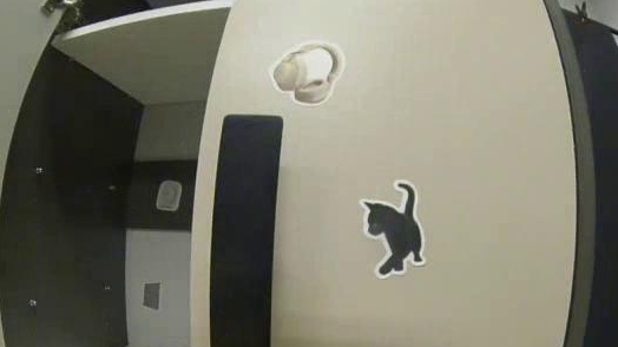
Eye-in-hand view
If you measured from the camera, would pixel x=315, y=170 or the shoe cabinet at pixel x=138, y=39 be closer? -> pixel x=315, y=170
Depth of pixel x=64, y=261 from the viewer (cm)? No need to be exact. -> ~30 centimetres
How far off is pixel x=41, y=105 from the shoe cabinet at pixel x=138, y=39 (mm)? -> ~107 millimetres
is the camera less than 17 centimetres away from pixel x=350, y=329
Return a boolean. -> true
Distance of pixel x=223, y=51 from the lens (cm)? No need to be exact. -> ~16 centimetres
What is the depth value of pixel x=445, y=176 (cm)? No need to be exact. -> ~14 centimetres
